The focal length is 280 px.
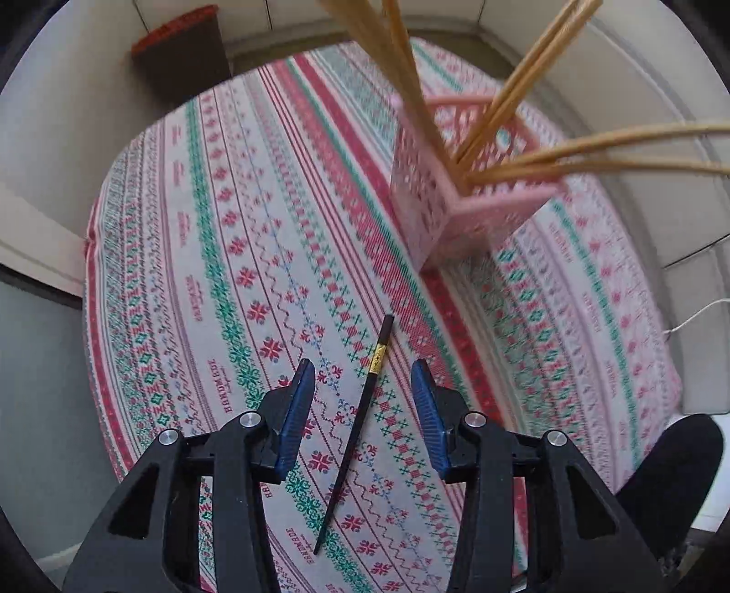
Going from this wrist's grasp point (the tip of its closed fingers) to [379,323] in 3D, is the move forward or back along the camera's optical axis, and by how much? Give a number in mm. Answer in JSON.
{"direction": "forward", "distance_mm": 61}

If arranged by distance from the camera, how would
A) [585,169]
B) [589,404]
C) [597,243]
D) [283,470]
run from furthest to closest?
[597,243]
[589,404]
[585,169]
[283,470]

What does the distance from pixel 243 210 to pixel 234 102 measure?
0.160m

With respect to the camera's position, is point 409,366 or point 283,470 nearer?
point 283,470

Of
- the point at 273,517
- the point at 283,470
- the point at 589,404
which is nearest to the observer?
the point at 283,470

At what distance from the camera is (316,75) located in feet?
0.797

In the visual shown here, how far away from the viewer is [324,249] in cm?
20.3

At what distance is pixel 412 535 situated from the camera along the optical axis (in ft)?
0.502

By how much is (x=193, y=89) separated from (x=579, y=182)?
94.9cm

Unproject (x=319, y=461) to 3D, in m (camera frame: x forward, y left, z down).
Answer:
(0.167, 0.031, 0.112)

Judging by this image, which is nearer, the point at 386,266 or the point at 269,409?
the point at 269,409

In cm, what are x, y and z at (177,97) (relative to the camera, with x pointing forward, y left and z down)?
(53.9, 56.6, -60.4)

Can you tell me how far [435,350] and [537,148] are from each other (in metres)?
0.144

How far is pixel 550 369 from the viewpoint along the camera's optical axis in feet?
0.602

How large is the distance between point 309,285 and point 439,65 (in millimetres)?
328

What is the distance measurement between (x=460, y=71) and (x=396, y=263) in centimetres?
29.8

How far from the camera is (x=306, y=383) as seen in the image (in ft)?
0.335

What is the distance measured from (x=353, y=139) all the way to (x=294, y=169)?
6.2cm

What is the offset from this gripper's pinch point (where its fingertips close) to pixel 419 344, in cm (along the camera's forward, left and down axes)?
(5.8, -3.8, -0.3)

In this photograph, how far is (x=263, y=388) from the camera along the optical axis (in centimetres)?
17.8

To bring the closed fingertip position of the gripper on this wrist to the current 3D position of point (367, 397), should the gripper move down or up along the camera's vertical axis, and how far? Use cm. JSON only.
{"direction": "down", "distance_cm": 3.1}

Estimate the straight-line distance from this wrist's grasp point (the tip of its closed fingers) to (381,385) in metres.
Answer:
0.057

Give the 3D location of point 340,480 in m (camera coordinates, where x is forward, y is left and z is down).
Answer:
(0.164, 0.017, 0.126)

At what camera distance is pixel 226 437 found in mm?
66

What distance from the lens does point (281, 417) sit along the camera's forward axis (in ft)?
0.261

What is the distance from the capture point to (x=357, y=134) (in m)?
0.230

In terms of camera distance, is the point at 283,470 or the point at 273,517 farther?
the point at 273,517
